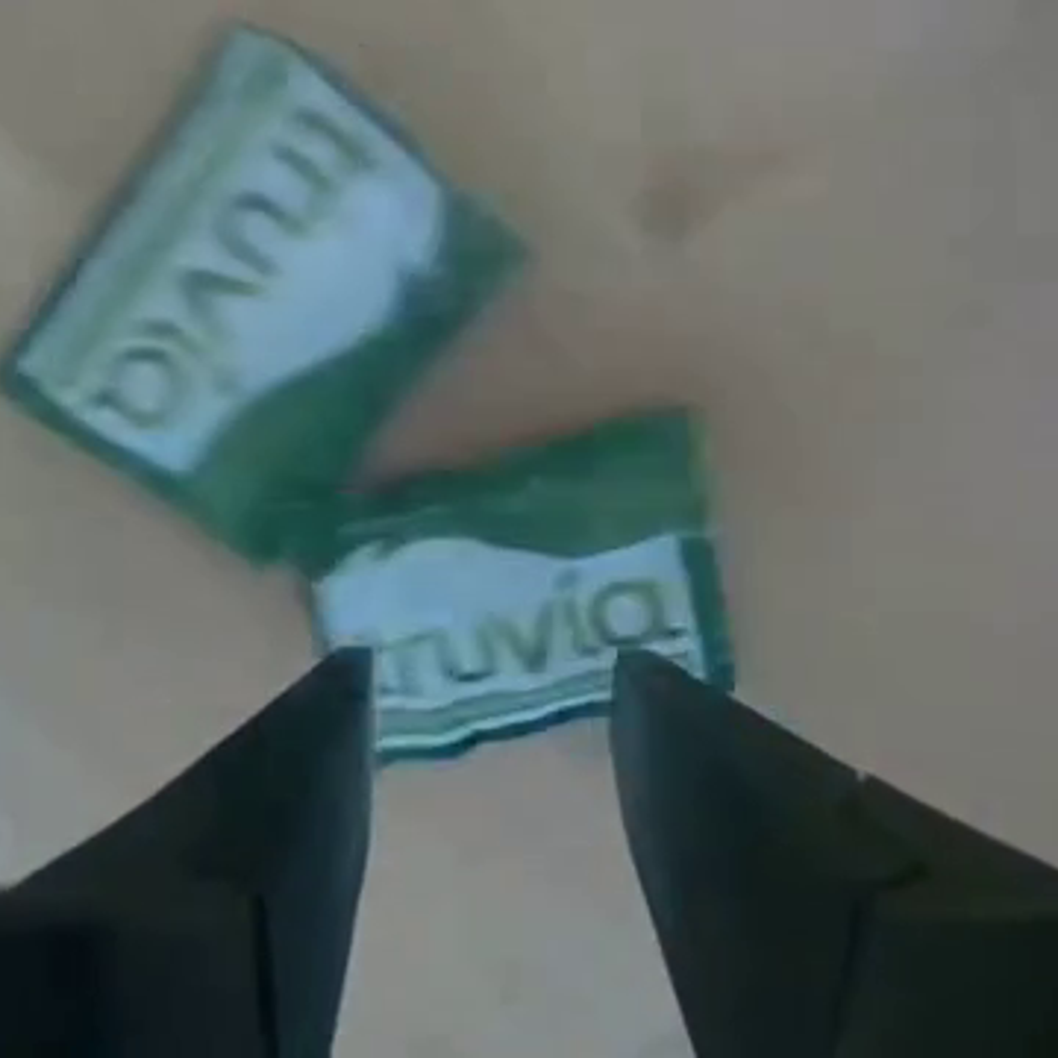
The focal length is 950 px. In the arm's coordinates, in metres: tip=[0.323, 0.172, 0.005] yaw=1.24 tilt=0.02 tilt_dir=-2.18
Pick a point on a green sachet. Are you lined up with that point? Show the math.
Green sachet: at (292, 265)
Spot straight below the gripper: (490, 651)
Error right in the picture: about -0.023 m
Error up in the picture: about 0.046 m
Picture right, in the arm's axes = (cos(yaw), sin(yaw)) = (cos(1.24), sin(1.24)) = (0.325, 0.946)
Picture up, in the arm's axes = (-sin(yaw), cos(yaw)) = (-0.946, 0.325)
Move = error right * picture right + error up * picture up = -0.023 * (0.325, 0.946) + 0.046 * (-0.946, 0.325) = (-0.051, -0.007) m
Goal = tip + move = (0.323, 0.172) + (-0.051, -0.007) = (0.272, 0.165) m
Distance to move = sqrt((-0.051)^2 + (-0.007)^2) = 0.051 m
Lined up (within 0.02 m)? 0.051 >= 0.02, so no
